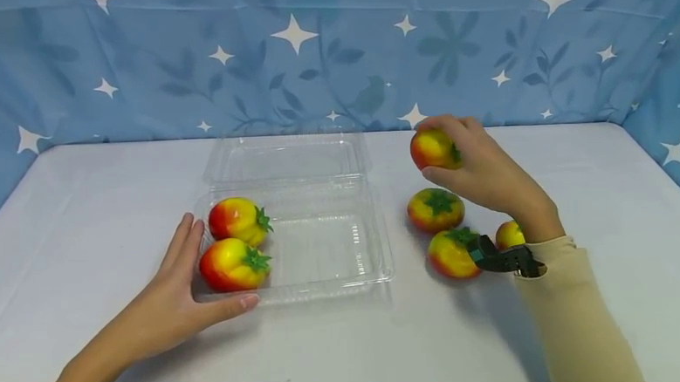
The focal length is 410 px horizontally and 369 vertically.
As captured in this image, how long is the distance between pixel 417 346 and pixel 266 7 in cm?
50.5

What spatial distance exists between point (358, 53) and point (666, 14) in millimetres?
461

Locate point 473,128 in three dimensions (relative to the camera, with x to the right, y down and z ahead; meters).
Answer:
(0.145, -0.076, 0.431)

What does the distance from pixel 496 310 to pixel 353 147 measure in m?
0.37

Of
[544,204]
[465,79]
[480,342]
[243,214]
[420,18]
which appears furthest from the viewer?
[465,79]

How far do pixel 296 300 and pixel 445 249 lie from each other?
186 millimetres

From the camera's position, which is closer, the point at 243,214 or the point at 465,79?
the point at 243,214

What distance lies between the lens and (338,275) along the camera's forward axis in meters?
0.52

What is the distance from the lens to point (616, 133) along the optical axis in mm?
709

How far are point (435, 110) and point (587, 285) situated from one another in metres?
0.44

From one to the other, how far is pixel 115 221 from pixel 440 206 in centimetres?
41.8

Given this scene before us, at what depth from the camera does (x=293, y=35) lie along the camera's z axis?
1.934 feet

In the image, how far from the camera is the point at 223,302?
0.43 metres

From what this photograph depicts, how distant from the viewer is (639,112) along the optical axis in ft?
2.27

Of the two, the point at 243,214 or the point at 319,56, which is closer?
the point at 243,214

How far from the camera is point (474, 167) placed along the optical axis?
1.281ft

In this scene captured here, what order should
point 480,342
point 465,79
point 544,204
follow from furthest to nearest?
point 465,79, point 480,342, point 544,204

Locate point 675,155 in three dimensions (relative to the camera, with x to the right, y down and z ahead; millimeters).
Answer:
(559, -65, 610)

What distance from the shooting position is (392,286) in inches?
19.78

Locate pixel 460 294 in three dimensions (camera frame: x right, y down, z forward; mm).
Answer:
(147, 140, 489)

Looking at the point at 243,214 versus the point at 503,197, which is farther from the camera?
the point at 243,214

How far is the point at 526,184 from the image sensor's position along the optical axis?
1.215 ft

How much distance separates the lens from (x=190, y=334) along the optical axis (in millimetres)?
414
